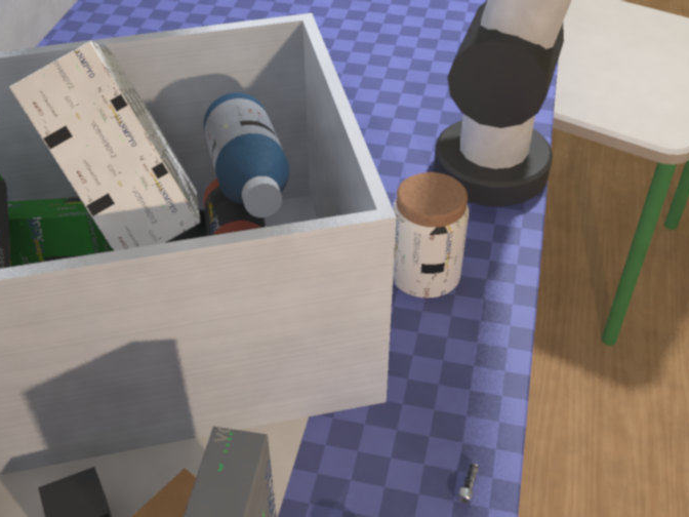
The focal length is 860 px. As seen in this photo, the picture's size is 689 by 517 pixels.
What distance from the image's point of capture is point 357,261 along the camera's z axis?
0.635m

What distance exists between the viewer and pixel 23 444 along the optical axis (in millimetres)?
693

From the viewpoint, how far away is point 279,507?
69.3 centimetres

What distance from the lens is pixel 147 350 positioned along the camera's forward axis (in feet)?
2.131

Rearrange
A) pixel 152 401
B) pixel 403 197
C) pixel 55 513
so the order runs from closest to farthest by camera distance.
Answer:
pixel 55 513, pixel 152 401, pixel 403 197

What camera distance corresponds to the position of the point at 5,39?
4.197 ft

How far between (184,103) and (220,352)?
0.292 meters

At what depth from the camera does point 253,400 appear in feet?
2.370

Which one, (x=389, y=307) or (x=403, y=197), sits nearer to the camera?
(x=389, y=307)

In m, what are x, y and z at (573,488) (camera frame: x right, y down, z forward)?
(0.376, 0.378, 1.423)

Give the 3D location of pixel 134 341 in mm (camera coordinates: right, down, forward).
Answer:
(-157, 62, 639)

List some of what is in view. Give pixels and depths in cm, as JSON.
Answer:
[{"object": "bottle", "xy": [246, 153], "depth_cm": 69.1}, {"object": "jar", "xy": [430, 234], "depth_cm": 79.1}, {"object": "bolt", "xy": [468, 485], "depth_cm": 69.8}]

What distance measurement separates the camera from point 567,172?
6.589ft

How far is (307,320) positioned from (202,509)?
0.203m

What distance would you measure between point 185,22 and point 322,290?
0.736 m

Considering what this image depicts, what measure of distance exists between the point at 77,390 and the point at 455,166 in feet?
1.581

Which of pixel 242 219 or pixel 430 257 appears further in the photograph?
pixel 430 257

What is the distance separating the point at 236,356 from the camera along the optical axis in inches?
26.69
